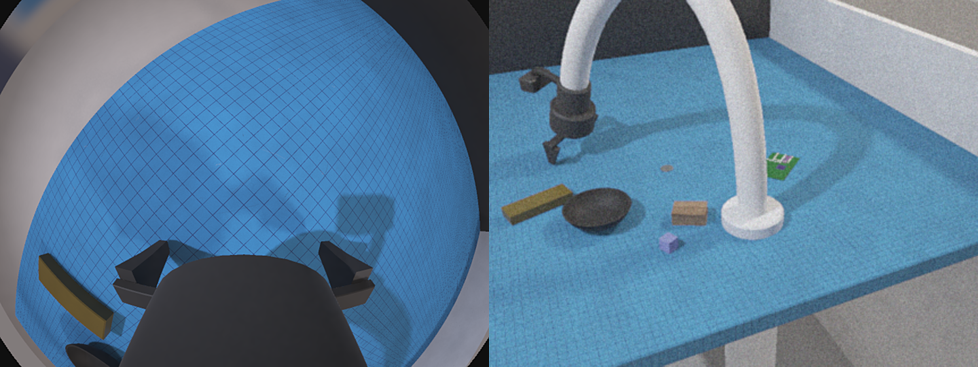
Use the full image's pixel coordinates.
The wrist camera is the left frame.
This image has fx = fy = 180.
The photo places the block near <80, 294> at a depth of 9.1 cm.
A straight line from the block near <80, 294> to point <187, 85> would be 21.0 cm long.
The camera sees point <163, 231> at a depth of 11.6 cm.
